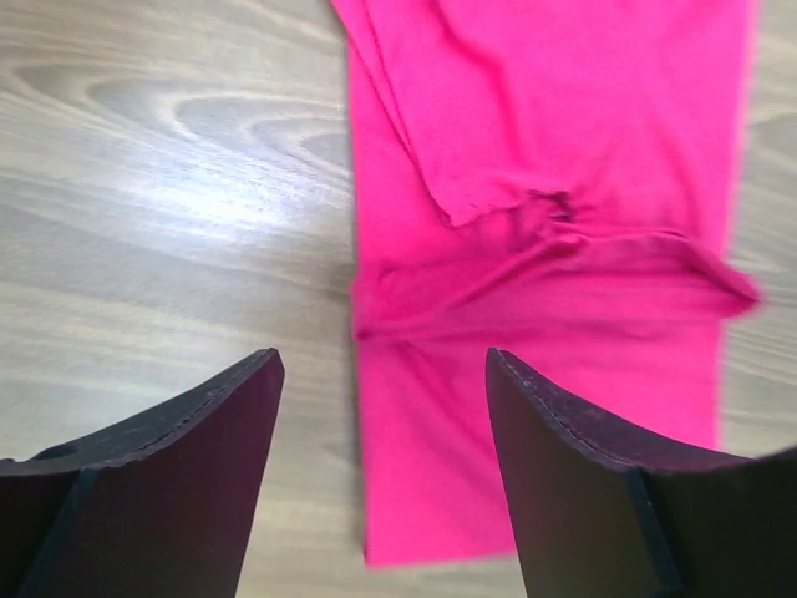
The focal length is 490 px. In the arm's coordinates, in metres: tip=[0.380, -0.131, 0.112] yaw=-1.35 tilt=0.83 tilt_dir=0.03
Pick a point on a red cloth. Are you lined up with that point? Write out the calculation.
Red cloth: at (546, 143)
Spot straight below the gripper: (355, 327)
Error right in the picture: about 0.093 m
Error up in the picture: about 0.087 m
Picture right, in the arm's axes = (cos(yaw), sin(yaw)) = (cos(-1.35), sin(-1.35)) = (0.219, -0.976)
Picture up, in the arm's axes = (-sin(yaw), cos(yaw)) = (0.976, 0.219)
Move = error right * picture right + error up * picture up = 0.093 * (0.219, -0.976) + 0.087 * (0.976, 0.219) = (0.105, -0.072) m
New position = tip + move = (0.380, -0.131) + (0.105, -0.072) = (0.485, -0.203) m
Length of the move = sqrt(0.105^2 + (-0.072)^2) = 0.127 m
Lined up (within 0.02 m)? 0.127 >= 0.02, so no
